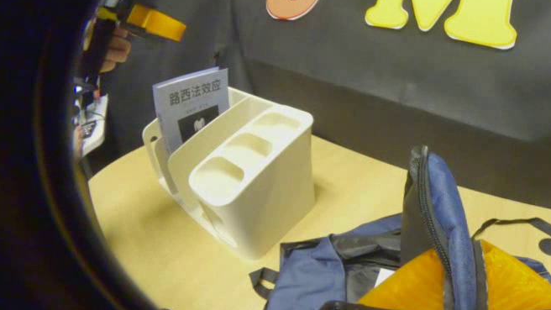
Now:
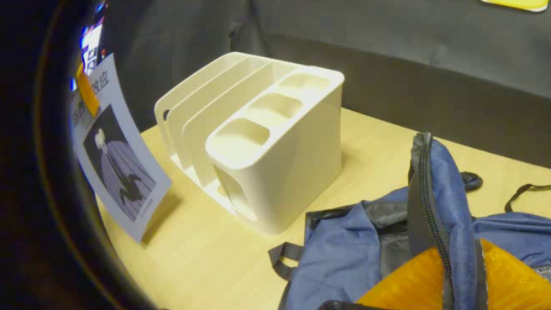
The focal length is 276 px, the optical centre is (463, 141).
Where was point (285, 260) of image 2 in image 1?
[263, 282]
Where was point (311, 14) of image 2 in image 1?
[289, 44]
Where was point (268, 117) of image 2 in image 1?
[245, 155]
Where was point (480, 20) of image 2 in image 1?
[448, 57]
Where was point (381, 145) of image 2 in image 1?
[353, 178]
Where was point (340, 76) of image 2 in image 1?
[310, 118]
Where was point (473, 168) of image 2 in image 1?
hidden
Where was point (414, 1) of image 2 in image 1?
[386, 35]
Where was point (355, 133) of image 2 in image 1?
[328, 166]
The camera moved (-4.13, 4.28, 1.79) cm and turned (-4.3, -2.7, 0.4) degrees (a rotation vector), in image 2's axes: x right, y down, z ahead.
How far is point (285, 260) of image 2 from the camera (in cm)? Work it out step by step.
Same point in image 1: (263, 282)
Lens distortion: too large to triangulate
Depth ≈ 26.5 cm
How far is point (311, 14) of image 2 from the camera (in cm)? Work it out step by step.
Same point in image 1: (289, 44)
Lens distortion: too large to triangulate
Depth ≈ 60.7 cm
